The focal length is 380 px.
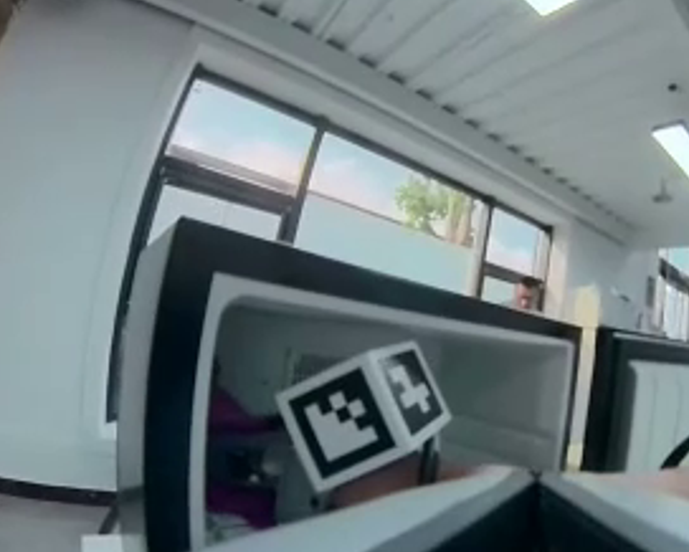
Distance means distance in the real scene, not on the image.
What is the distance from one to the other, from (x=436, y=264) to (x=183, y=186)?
1.847m

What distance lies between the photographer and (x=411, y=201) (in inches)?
116.63

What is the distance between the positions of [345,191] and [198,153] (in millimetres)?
966

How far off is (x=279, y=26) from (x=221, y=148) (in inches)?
30.80

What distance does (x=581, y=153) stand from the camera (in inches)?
97.90

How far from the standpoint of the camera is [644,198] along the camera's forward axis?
108.06 inches

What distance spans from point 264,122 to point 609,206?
3187mm

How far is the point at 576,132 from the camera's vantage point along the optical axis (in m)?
2.267

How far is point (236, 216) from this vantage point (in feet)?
8.127

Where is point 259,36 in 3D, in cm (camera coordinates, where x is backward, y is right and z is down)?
(-213.2, -56.6, -132.0)

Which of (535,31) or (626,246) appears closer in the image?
(535,31)

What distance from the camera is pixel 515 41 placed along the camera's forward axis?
171.0 centimetres

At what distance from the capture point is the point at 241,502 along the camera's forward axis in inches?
10.48

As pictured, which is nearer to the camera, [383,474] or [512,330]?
[383,474]

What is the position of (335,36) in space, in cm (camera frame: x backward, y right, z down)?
(-217.8, -14.5, -139.3)

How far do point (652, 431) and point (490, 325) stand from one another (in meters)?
0.280

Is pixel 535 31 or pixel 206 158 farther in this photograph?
pixel 206 158

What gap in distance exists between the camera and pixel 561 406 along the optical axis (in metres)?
0.334

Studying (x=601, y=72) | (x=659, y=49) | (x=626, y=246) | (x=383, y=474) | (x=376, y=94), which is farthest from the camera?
(x=626, y=246)

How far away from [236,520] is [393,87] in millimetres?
2606

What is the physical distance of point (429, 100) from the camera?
99.76 inches

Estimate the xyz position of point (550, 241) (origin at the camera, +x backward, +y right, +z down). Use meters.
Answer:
(-3.416, 2.006, -0.370)

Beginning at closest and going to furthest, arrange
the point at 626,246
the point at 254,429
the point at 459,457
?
the point at 254,429 → the point at 459,457 → the point at 626,246
